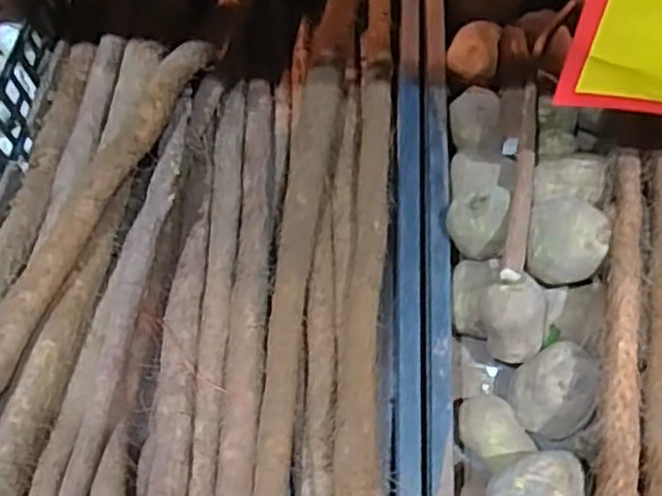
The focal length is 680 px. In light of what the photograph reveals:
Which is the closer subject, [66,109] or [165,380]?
[165,380]

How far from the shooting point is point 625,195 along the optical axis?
2.023ft

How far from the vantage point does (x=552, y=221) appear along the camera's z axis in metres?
0.607

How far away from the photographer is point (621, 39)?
504 mm

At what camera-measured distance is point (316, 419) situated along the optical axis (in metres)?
0.612

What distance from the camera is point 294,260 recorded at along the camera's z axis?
66.6cm

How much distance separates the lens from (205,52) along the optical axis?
2.290 ft

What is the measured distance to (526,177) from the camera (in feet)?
2.116

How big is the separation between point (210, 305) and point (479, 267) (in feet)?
0.856

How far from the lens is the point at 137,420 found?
59.4cm

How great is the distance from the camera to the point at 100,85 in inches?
26.49

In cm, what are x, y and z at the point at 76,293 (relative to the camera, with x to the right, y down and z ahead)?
(-21.9, 4.2, 57.8)

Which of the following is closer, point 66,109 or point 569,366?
point 569,366

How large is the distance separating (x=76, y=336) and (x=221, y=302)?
5.61 inches

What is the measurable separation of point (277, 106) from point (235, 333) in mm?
292

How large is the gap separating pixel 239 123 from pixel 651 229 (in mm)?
426

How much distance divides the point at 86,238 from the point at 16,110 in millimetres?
160

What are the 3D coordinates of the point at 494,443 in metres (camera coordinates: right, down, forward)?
(0.148, 0.180, 0.605)

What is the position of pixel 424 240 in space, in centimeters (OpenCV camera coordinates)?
(9.0, -0.3, 67.8)

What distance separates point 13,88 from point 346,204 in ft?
1.108
